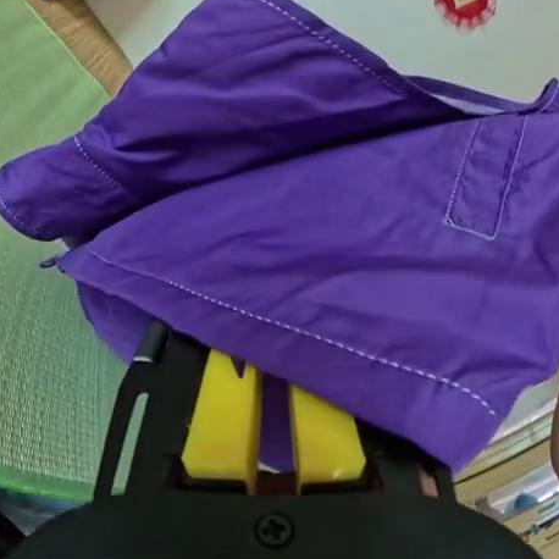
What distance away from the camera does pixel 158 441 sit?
65 millimetres

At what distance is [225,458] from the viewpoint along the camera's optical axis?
2.51 inches

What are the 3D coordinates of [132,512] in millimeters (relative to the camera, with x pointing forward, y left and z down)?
(49, 25, 41)

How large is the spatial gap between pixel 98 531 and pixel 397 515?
5.2 cm

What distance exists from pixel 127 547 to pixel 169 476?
0.018m

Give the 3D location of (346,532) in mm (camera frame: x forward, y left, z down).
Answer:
(47, -11, 42)

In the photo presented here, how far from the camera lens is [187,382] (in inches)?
3.10

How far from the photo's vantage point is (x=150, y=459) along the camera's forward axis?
62 millimetres

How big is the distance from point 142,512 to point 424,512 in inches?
1.93

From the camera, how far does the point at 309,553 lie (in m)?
0.044

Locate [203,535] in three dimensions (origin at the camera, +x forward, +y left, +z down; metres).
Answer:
(0.046, 0.012, 0.042)

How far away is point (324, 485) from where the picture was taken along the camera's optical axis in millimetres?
62

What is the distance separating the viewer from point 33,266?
1.213 feet

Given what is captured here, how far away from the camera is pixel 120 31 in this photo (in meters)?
0.720

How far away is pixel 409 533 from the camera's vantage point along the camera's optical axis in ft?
0.151
